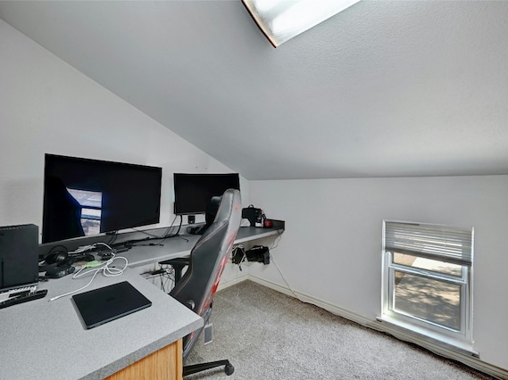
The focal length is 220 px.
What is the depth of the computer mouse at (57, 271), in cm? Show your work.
Endpoints: (44, 274), (75, 270)
Real span ≈ 16.8 cm
Span in the image = √((75 − 44)² + (274 − 270)²) = 31 px
Distance = focal length × real span ÷ span in the image = 220 × 16.8 ÷ 31 = 119.2 cm
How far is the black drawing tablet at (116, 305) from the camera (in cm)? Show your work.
Endpoints: (82, 323), (148, 299)
Real span ≈ 29.1 cm
Span in the image = √((148 − 82)² + (323 − 299)²) = 70 px
Distance = focal length × real span ÷ span in the image = 220 × 29.1 ÷ 70 = 91.5 cm
